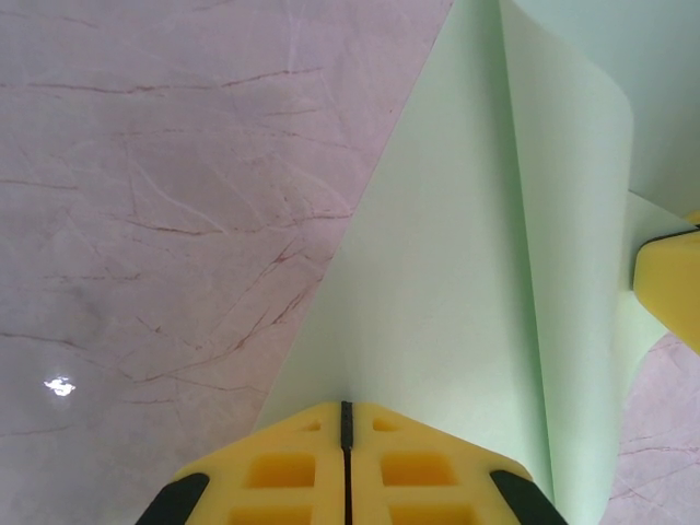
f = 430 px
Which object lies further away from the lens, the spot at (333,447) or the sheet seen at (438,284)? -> the sheet seen at (438,284)
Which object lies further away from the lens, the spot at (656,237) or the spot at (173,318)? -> the spot at (656,237)
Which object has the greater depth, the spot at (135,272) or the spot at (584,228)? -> the spot at (584,228)
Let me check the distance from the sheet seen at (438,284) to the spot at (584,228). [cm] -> 3.8 cm
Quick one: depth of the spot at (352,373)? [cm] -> 9.1 cm
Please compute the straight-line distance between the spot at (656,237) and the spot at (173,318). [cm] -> 11.4 cm
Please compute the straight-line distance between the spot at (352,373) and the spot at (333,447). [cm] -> 2.3 cm
